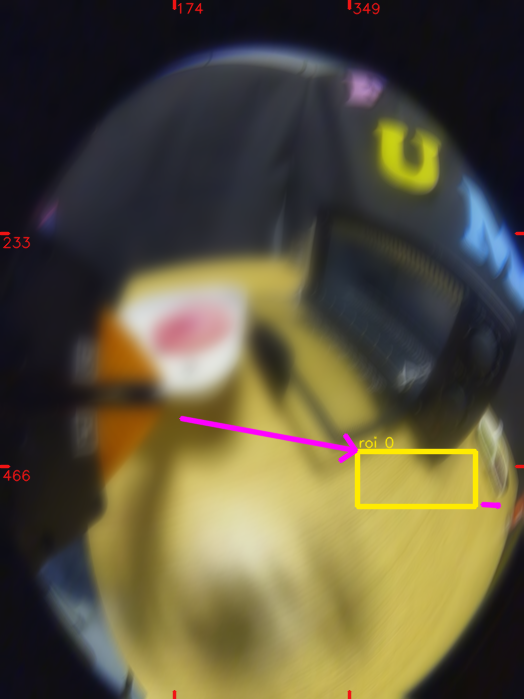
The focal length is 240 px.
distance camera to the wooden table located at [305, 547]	11.3 cm.
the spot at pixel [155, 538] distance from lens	10.6 cm.
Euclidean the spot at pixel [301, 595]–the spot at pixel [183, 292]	31.3 cm.
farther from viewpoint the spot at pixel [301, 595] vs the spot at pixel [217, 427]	The spot at pixel [217, 427].
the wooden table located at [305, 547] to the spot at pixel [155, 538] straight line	12.4 cm.
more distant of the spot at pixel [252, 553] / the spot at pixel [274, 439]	The spot at pixel [274, 439].
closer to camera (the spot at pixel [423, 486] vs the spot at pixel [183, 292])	The spot at pixel [423, 486].
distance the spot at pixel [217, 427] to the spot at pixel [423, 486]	24.0 cm.
